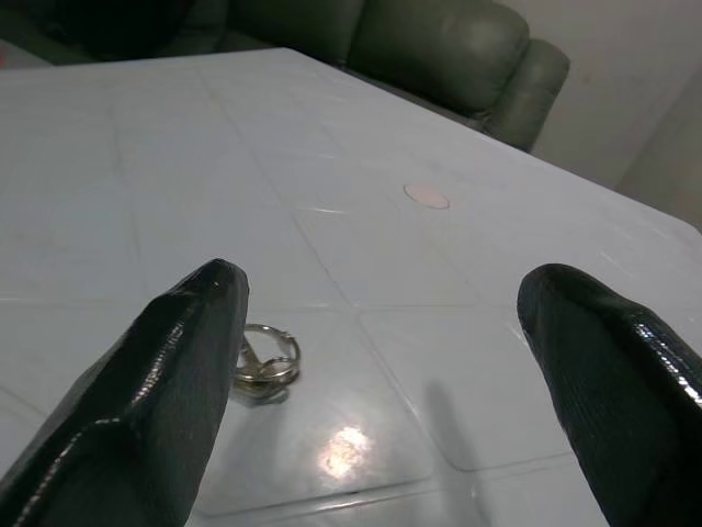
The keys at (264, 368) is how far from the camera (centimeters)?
About 20.4 cm.
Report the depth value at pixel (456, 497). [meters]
The camera is 0.181 m from pixel (456, 497).
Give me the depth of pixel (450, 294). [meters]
Pixel (450, 294) sits about 0.308 m away.
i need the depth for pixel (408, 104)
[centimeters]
Looks like 77.2 cm.
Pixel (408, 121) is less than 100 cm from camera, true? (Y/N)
Y.
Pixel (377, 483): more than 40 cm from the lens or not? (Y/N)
N.
